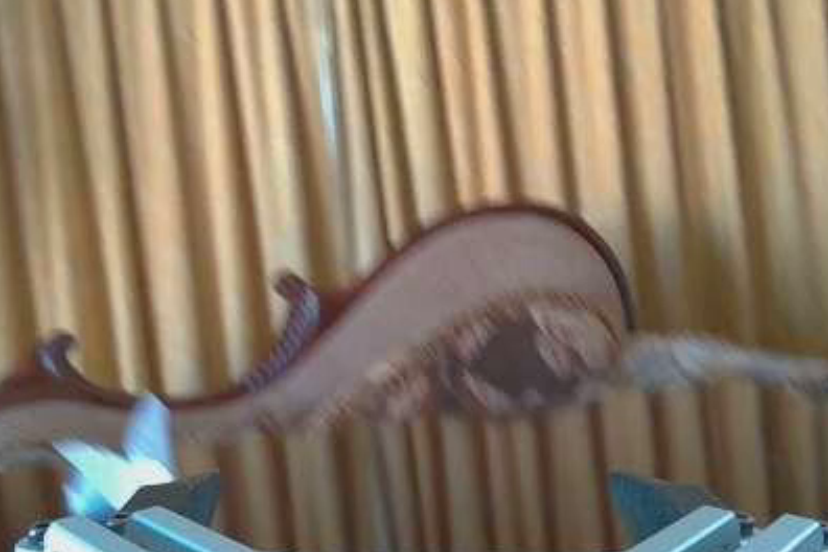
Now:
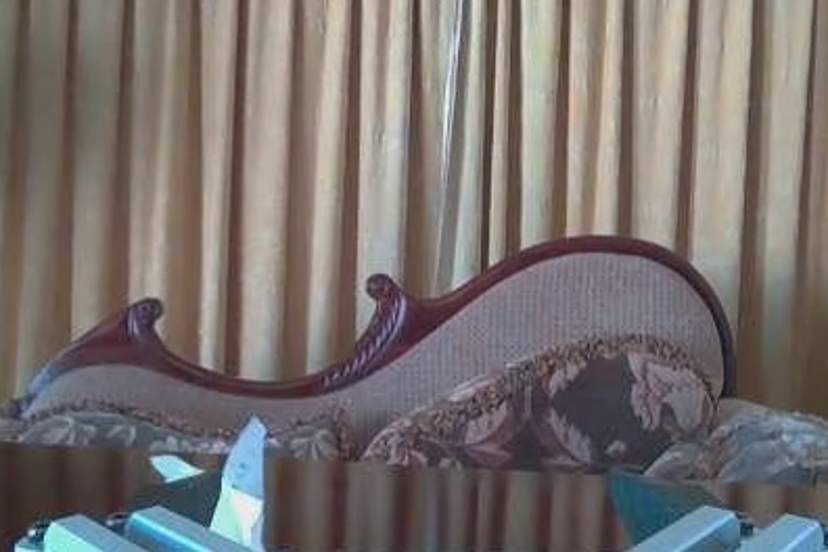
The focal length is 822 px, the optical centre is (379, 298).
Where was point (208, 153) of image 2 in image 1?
[97, 181]
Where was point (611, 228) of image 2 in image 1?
[502, 196]
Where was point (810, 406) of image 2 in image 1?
[710, 329]
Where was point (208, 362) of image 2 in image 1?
[131, 386]
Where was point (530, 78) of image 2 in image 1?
[402, 63]
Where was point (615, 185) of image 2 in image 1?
[500, 153]
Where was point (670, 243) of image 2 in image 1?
[558, 201]
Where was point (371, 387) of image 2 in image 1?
[294, 382]
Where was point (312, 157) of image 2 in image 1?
[203, 170]
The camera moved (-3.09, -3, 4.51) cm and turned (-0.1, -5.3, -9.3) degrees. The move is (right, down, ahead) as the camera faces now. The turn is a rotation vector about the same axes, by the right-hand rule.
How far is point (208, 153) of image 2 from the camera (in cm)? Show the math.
Match in image 1: (97, 181)
Lens distortion: small
With the camera's turn undone = (97, 181) rotated by (0.1, 5.3, 9.3) degrees = (201, 146)
Parallax in x = 201 - 208 = -7 px, too small to triangulate
Depth by eye ≈ 247.7 cm
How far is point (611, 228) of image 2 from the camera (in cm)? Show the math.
Match in image 1: (502, 196)
Lens distortion: small
With the camera's turn undone = (502, 196) rotated by (0.1, 5.3, 9.3) degrees = (596, 220)
Parallax in x = 596 - 611 = -15 px
Pixels from centre = 596 - 379 = 217 px
Depth = (focal length * move right - pixels from centre * move ahead) / parallax = (822 * (-3.09) - 217 * 4.51) / (-15) = (-2539.98 - 978.67) / (-15) = -3518.65 / (-15) = 234.6 cm
